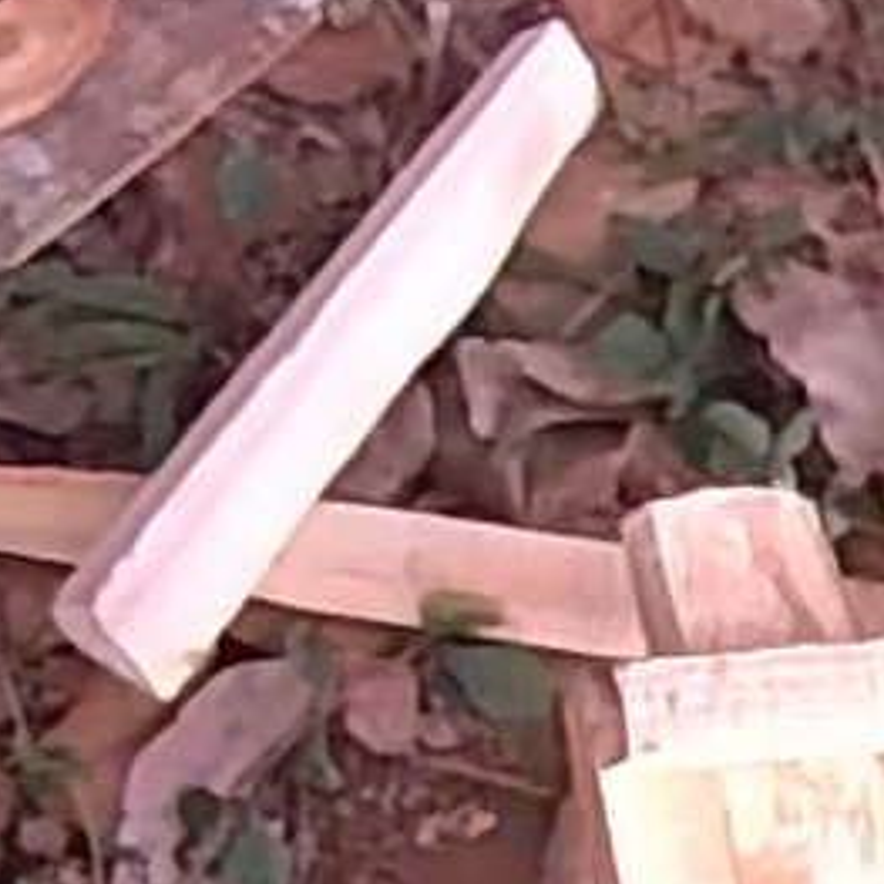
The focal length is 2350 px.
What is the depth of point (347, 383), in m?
0.882
